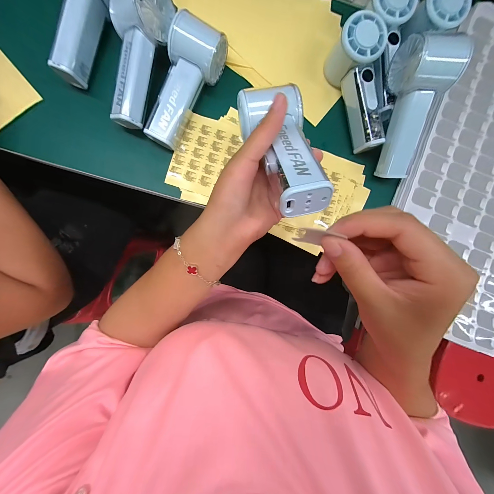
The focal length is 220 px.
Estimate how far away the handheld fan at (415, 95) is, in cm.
27.7
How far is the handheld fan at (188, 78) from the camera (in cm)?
28.2
